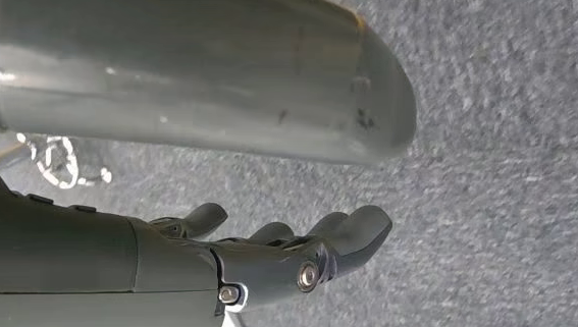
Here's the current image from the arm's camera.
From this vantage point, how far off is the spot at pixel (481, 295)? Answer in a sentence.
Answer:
Seen from the camera, the spot at pixel (481, 295) lies at a depth of 837 mm.
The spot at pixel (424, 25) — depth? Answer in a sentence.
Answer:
The camera sees the spot at pixel (424, 25) at a depth of 653 mm.
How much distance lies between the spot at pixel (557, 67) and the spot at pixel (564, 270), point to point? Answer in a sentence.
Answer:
Measured point to point, the spot at pixel (557, 67) and the spot at pixel (564, 270) are 337 mm apart.
